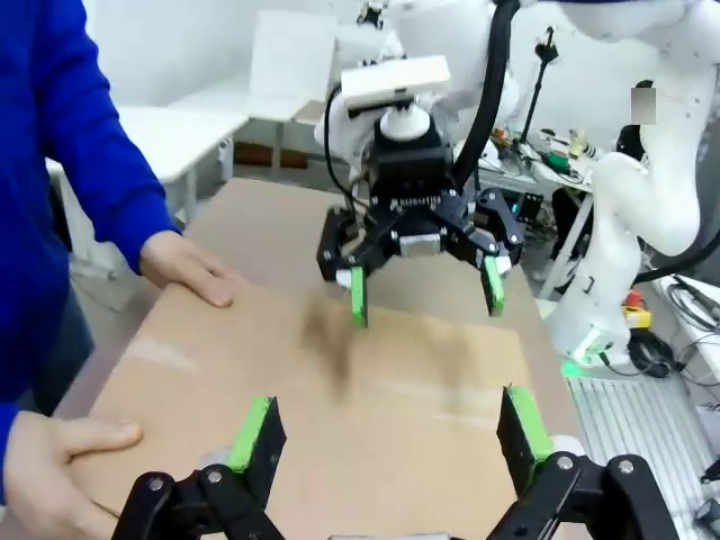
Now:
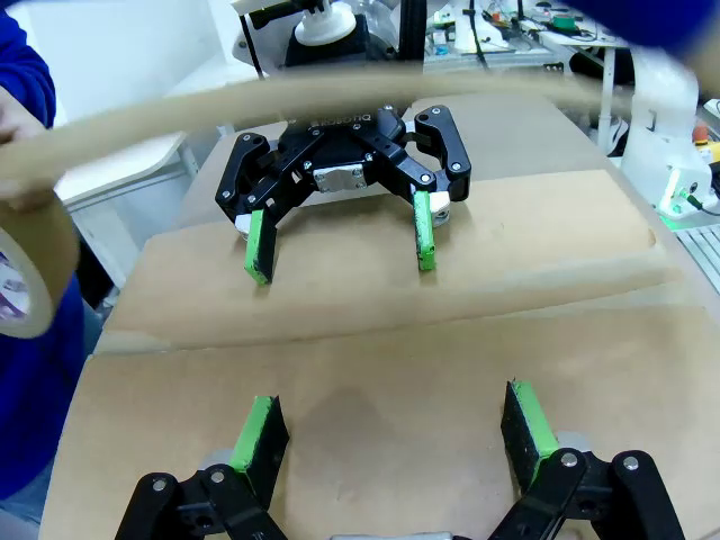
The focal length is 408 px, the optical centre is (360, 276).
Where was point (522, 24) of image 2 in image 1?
[521, 147]
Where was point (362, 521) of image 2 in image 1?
[306, 504]
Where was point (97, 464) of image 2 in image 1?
[130, 433]
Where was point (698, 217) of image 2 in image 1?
[603, 371]
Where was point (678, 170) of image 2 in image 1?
[598, 330]
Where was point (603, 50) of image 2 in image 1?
[584, 193]
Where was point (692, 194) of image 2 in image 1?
[605, 351]
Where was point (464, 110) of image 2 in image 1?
hidden
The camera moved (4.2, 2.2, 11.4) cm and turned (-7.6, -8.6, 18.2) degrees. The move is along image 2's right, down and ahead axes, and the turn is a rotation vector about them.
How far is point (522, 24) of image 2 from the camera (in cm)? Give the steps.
In image 1: (521, 147)
Lens distortion: too large to triangulate
Depth by eye ≈ 153.0 cm
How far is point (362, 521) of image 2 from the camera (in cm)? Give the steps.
In image 1: (306, 504)
Lens distortion: too large to triangulate
Depth by eye ≈ 12.7 cm
